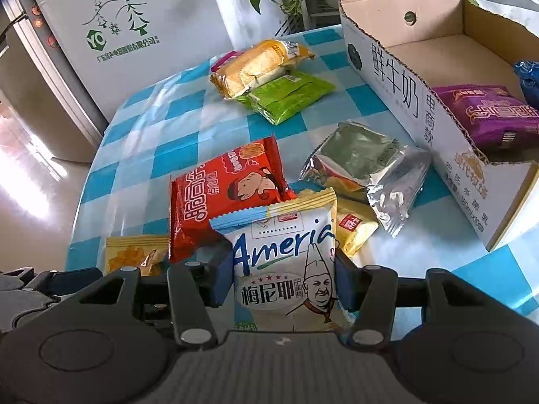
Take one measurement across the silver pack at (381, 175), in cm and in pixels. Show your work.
True size ≈ 8.2 cm
Edge pixels: (325, 139), (416, 198)
Size in the image = √((416 - 325)² + (198 - 139)²) = 108 px
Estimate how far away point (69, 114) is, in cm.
68.3
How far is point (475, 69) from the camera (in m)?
0.278
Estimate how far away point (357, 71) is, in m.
0.328
